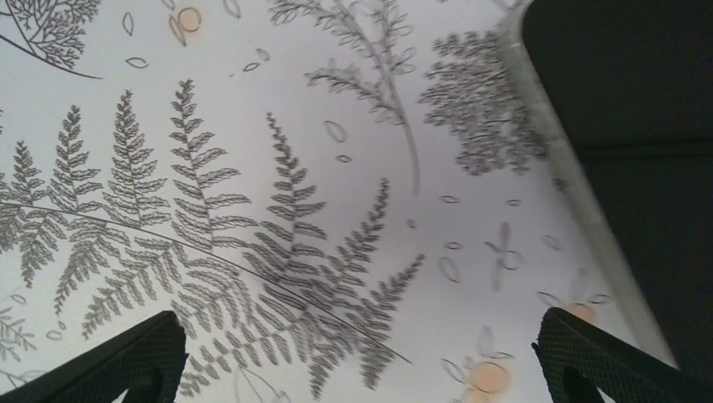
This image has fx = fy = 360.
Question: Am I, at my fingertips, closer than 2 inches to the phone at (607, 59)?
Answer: no

